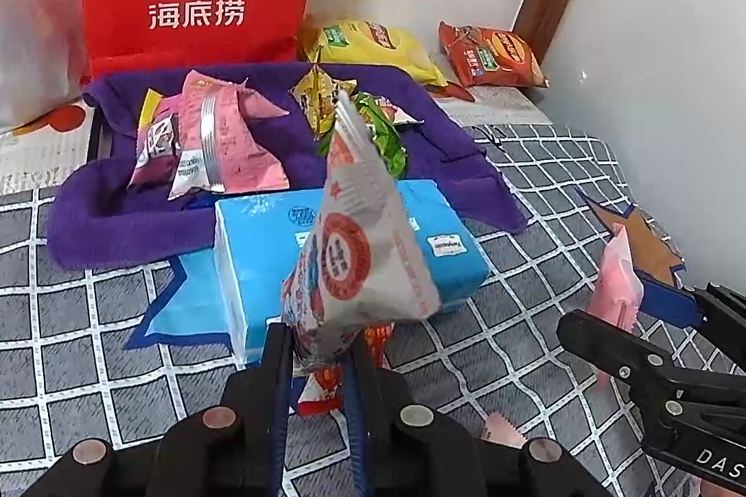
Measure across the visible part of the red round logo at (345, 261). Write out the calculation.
Actual span ≈ 1.6 cm
Edges: (345, 215), (345, 300)
Apparent span = 300 − 215 = 85 px
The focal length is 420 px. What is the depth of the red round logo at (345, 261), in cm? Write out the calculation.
Distance from the camera = focal length × actual span / apparent span = 420 × 1.6 / 85 = 7.9 cm
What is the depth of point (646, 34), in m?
0.437
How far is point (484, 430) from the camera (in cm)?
21.8
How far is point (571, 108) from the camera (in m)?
0.618
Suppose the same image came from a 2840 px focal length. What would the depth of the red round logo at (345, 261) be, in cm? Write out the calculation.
Distance from the camera = focal length × actual span / apparent span = 2840 × 1.6 / 85 = 53.5 cm
